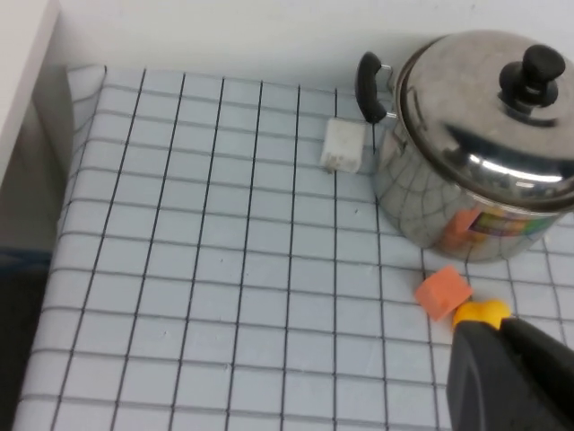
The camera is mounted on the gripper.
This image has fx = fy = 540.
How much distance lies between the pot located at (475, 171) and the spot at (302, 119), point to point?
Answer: Roughly 10.1 inches
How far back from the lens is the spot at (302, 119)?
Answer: Roughly 26.5 inches
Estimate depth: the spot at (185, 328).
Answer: Roughly 20.2 inches
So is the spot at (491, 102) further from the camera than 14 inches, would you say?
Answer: Yep
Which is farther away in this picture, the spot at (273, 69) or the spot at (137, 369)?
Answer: The spot at (273, 69)
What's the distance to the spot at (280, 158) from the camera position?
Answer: Roughly 25.0 inches
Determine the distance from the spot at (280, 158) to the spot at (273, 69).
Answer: Roughly 5.7 inches
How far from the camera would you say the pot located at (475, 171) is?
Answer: Roughly 18.8 inches
